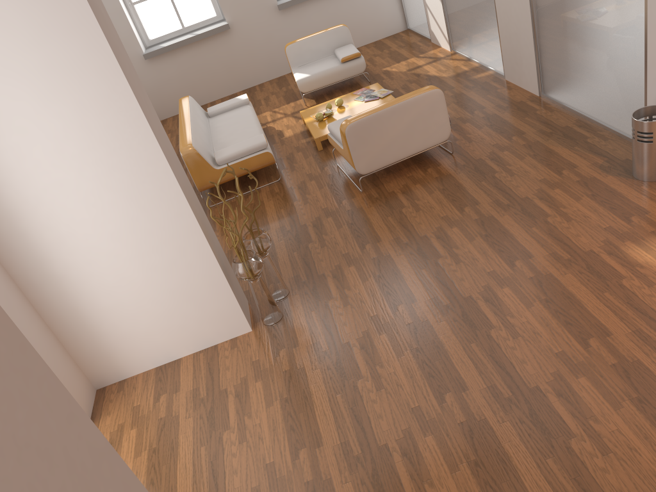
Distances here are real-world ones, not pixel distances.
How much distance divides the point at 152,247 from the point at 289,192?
7.23 ft

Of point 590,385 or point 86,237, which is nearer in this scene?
point 590,385

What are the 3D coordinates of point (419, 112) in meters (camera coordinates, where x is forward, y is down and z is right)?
(4.75, -1.12, 0.77)

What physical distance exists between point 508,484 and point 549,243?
5.70ft

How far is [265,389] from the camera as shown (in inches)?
132

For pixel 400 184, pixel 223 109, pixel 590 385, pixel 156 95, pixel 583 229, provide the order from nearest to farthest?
pixel 590 385
pixel 583 229
pixel 400 184
pixel 223 109
pixel 156 95

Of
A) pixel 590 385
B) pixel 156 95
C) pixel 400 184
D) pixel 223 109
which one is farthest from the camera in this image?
pixel 156 95

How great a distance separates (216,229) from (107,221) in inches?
79.0

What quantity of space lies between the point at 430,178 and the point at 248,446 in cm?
277

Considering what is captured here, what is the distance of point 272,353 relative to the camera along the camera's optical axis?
3.61 metres

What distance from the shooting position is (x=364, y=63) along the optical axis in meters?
7.20

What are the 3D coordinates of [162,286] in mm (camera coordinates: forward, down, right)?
(3547, 250, -1034)

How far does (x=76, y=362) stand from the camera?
12.1ft

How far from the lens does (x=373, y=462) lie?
8.97 ft

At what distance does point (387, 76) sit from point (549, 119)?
2803 millimetres

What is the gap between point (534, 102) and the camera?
17.9 feet

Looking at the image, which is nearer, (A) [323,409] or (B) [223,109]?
(A) [323,409]

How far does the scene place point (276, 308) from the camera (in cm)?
382

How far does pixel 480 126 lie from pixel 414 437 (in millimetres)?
3466

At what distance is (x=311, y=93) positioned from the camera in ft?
25.4

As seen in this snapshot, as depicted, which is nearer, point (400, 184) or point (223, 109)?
point (400, 184)

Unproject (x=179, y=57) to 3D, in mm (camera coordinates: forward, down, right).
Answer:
(8507, -2815, -2230)

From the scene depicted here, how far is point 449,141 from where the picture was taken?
4.97 m
